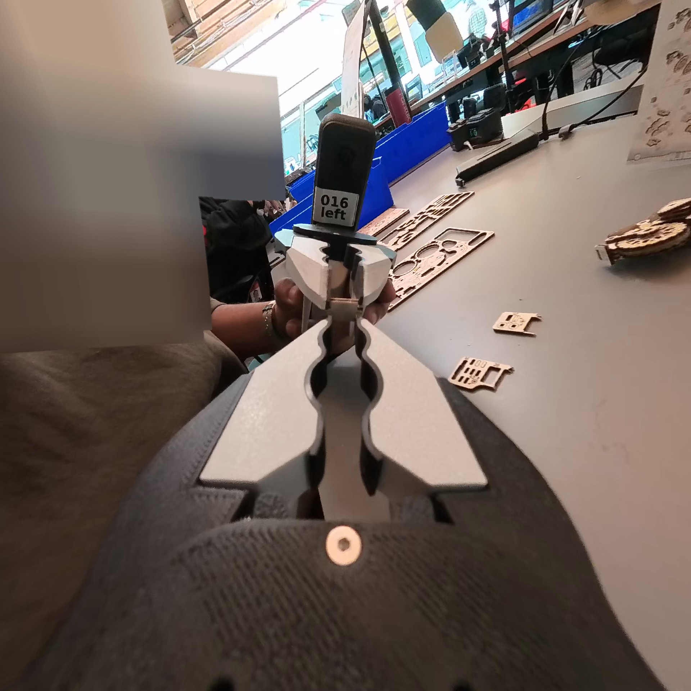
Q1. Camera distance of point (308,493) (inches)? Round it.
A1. 9 in

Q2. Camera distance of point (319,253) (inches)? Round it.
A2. 7 in

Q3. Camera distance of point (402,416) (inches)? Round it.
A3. 3 in

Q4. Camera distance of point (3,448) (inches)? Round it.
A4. 6 in

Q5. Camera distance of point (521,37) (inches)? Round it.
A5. 68 in

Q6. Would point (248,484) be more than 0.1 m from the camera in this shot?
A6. Nope

